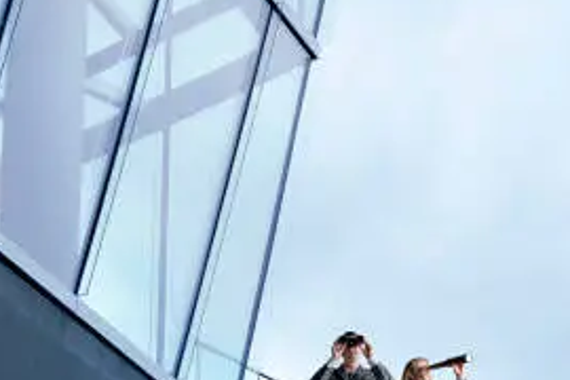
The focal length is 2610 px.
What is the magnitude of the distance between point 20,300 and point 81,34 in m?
1.66

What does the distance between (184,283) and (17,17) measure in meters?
2.86

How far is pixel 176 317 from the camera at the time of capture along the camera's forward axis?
631 inches

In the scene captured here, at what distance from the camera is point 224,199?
16.8 metres

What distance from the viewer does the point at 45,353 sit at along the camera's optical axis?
1413 cm

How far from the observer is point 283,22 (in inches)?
690

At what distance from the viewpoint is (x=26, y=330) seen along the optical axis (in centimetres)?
1391

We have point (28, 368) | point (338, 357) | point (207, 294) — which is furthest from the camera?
point (338, 357)

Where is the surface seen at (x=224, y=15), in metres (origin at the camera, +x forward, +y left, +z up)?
(16.63, 0.38, 1.11)

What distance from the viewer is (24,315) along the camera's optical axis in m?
13.9

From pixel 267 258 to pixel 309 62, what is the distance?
59.0 inches

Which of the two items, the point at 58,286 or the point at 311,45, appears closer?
the point at 58,286

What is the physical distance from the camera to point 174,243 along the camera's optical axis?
16.1 metres

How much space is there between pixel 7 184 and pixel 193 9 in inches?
100

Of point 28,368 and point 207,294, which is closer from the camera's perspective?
point 28,368

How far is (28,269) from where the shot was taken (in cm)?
1393

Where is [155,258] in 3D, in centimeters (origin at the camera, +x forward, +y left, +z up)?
(1578, 78, -41)

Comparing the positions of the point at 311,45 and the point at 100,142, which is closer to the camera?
the point at 100,142

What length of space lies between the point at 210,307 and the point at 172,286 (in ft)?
2.20

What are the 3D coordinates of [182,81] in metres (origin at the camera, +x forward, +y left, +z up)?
(16.01, 0.62, 0.66)

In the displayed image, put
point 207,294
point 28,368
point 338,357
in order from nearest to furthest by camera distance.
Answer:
point 28,368 < point 207,294 < point 338,357

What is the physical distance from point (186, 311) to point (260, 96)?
174cm

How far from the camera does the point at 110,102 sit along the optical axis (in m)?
15.1
